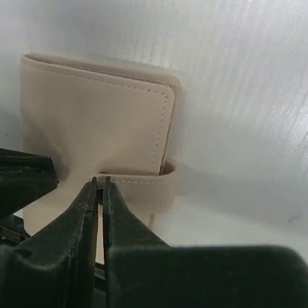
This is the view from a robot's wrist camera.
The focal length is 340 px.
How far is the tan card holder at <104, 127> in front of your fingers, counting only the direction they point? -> 0.026 m
